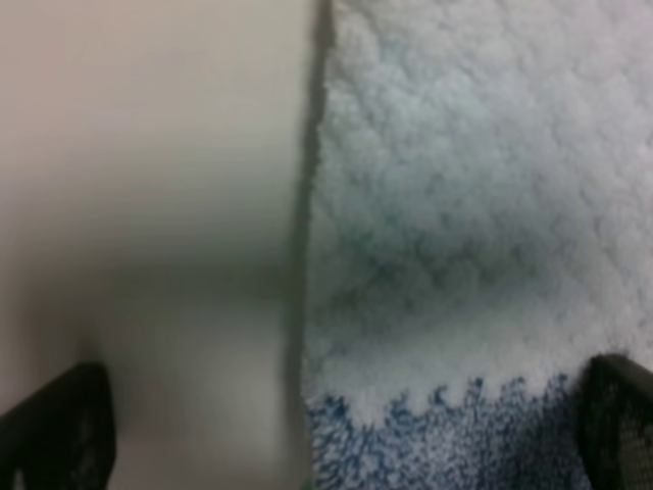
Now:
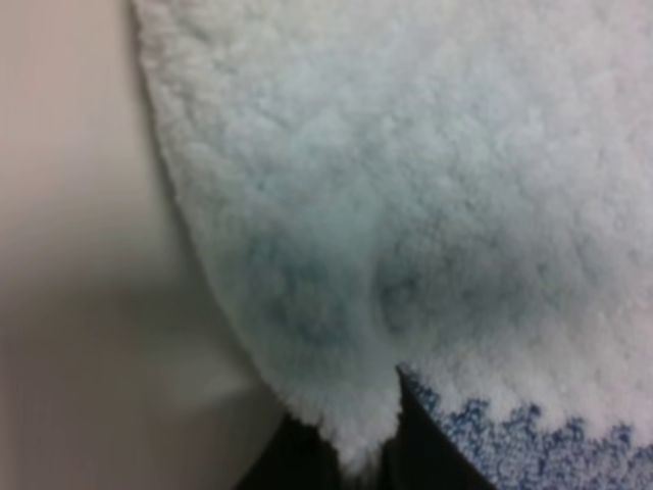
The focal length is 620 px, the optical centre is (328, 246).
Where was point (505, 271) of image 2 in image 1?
[561, 221]
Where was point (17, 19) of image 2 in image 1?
out of view
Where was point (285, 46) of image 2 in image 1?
out of view
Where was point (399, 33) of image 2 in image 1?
out of view
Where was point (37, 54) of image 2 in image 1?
out of view
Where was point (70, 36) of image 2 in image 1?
out of view
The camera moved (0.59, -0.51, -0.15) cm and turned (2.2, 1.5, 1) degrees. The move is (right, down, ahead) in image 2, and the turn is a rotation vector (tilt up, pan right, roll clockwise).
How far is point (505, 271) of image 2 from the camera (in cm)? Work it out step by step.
Match in image 1: (561, 221)
Lens distortion: small
Corrected for the turn = (561, 221) rotated by (-2.2, -1.5, -1) degrees = (542, 241)
Shift in x = 542 - 505 = 37 px
Pixels from centre = 542 - 328 = 214 px
Depth = (focal length * move right - pixels from centre * move ahead) / shift = (620 * 0.59 - 214 * (-0.15)) / 37 = (365.8 - (-32.1)) / 37 = 397.9 / 37 = 10.8 cm
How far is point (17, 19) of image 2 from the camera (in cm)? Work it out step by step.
Match in image 1: out of view, so can't triangulate
Depth by eye: about 8.3 cm
